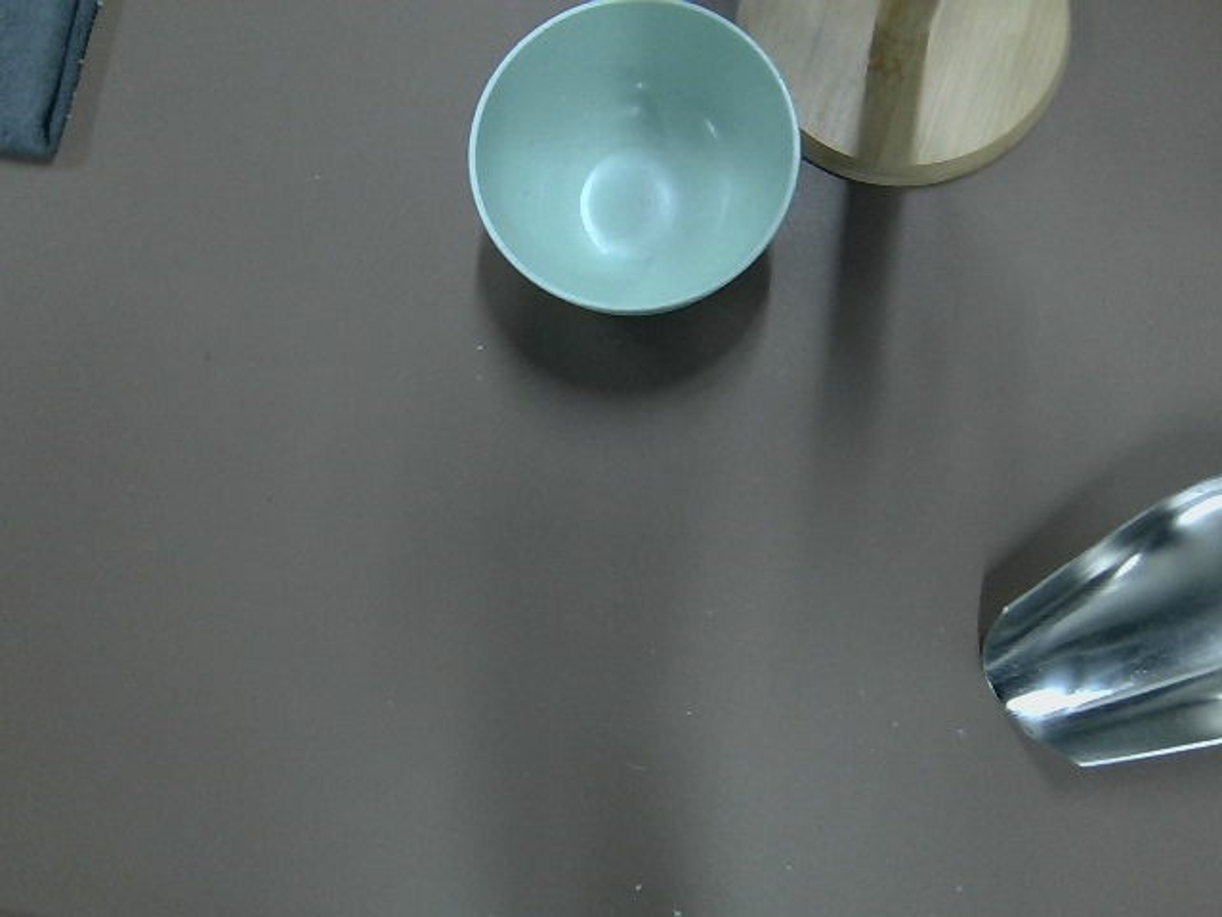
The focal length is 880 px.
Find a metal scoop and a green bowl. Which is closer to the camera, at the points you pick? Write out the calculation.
Metal scoop: pixel (1104, 658), depth ≈ 35.6 cm
Green bowl: pixel (634, 157), depth ≈ 40.8 cm
Depths: 35.6 < 40.8
Answer: metal scoop
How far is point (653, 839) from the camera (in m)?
0.380
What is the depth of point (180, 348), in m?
0.423
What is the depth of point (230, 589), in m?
0.407
